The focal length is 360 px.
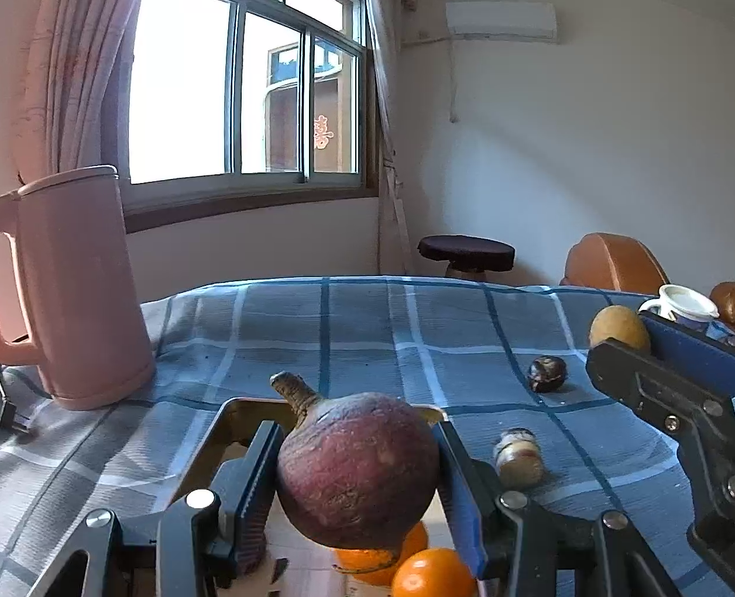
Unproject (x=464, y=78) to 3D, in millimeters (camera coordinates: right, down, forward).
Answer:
(713, -1627, 2216)

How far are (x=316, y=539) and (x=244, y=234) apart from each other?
1471 mm

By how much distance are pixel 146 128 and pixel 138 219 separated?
353 millimetres

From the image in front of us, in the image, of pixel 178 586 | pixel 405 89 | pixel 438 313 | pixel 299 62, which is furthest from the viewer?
pixel 405 89

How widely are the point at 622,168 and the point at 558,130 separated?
514mm

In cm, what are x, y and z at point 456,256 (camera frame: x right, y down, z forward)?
(53.0, -25.6, 209.3)

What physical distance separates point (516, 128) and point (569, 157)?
1.374ft

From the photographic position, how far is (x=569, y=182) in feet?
6.966

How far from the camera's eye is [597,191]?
2.035 metres

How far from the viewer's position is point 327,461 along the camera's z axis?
0.082 metres

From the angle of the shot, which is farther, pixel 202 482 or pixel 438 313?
pixel 438 313

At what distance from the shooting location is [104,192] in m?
0.261

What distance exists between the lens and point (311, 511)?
0.079 meters

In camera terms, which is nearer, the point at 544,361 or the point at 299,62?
the point at 544,361

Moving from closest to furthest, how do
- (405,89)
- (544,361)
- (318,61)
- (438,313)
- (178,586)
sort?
1. (178,586)
2. (544,361)
3. (438,313)
4. (318,61)
5. (405,89)

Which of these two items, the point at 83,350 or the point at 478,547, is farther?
the point at 83,350

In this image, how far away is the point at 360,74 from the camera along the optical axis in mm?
2101

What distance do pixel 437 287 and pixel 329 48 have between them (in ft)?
6.940

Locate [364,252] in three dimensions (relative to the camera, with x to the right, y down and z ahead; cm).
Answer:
(-2.1, -31.0, 243.2)

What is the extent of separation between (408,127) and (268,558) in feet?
9.221

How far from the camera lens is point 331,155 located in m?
2.158

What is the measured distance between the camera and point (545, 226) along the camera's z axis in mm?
2295

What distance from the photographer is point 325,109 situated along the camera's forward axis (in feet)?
6.548
